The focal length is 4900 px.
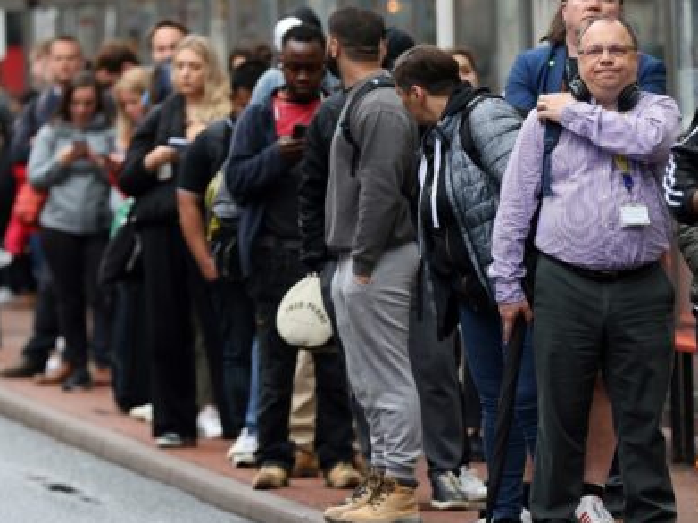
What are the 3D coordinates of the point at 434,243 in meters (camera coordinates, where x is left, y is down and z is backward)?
(-0.32, -0.07, -18.41)

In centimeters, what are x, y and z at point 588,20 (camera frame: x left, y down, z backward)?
(-86, -86, -1757)

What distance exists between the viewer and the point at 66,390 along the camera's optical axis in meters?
31.2

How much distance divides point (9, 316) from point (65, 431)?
15.8 metres

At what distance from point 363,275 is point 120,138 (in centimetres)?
910

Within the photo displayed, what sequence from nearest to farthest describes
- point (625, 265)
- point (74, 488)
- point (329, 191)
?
point (625, 265) < point (329, 191) < point (74, 488)

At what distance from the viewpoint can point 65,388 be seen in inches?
1232

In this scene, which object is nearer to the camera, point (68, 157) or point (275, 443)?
point (275, 443)

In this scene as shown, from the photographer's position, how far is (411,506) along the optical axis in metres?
19.5

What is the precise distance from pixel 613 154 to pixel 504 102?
148 centimetres

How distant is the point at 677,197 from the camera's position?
49.1 feet

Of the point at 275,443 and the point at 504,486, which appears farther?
the point at 275,443

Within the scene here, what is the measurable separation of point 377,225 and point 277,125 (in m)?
2.52

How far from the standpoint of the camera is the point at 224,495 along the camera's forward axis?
72.5 ft

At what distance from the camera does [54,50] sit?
30712 mm

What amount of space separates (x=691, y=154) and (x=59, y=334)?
1892 centimetres

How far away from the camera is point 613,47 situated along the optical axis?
1647 centimetres

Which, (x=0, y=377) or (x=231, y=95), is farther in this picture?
(x=0, y=377)

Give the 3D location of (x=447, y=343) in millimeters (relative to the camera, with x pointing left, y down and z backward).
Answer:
(-413, 346, -20653)

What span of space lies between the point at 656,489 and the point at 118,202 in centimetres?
1174

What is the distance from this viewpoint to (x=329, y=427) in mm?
22024

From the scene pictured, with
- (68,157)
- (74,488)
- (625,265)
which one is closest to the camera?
(625,265)

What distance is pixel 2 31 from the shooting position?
233 ft
